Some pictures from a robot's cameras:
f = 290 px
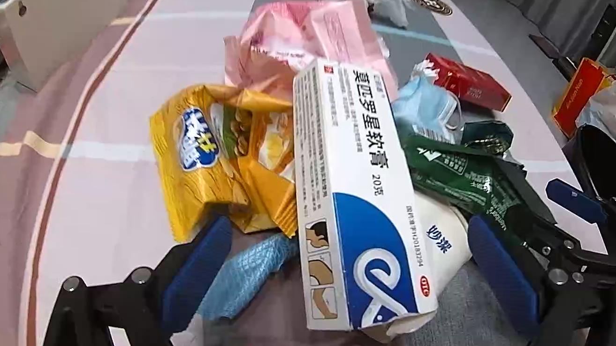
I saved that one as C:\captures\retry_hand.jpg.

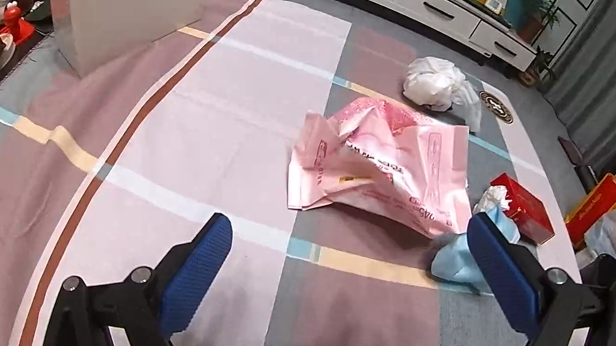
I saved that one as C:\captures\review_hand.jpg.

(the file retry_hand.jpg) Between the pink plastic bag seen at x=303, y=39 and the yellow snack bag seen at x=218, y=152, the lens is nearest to the yellow snack bag.
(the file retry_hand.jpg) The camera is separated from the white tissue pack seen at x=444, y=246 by 15.0 centimetres.
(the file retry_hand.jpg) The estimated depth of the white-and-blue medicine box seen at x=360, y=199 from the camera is 11.6 centimetres.
